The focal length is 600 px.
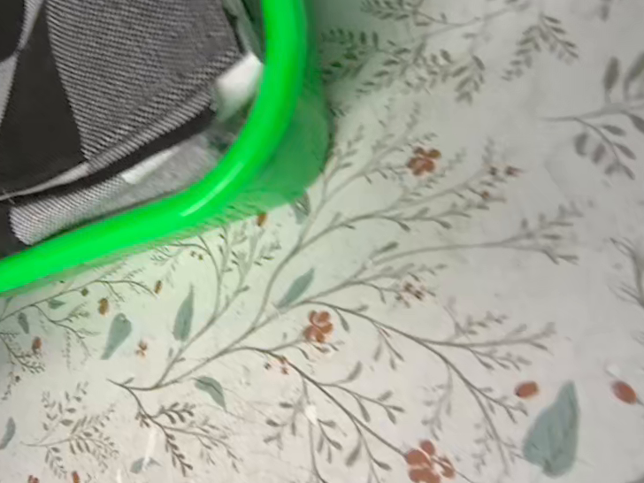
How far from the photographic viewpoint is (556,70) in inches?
11.48

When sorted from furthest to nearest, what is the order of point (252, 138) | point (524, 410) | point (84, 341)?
point (84, 341) > point (524, 410) > point (252, 138)

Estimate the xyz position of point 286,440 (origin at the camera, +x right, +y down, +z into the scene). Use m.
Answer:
(-0.021, 0.095, 0.311)

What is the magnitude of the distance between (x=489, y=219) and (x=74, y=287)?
29.3 centimetres

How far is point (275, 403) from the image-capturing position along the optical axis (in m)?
0.319

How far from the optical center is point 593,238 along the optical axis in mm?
268

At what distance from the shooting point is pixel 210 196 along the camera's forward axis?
0.235m

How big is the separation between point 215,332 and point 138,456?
0.089 m

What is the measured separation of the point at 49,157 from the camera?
0.256 metres

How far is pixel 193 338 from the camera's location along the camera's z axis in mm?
357

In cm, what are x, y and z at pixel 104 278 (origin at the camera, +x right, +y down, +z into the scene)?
(-15.8, 2.5, 40.6)

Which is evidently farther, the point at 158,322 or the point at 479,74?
the point at 158,322

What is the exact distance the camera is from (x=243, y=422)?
0.326 m

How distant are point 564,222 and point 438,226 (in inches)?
2.06

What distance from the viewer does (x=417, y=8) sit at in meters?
0.334

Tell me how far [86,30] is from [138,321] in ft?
0.649

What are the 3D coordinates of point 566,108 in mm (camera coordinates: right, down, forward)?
(102, -55, 286)

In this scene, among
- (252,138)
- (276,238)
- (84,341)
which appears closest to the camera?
(252,138)

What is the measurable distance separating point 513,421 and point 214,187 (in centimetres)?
15.0

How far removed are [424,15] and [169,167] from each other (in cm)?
16.5

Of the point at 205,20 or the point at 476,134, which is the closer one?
the point at 205,20

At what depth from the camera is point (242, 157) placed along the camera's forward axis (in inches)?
9.09

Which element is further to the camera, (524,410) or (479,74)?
(479,74)
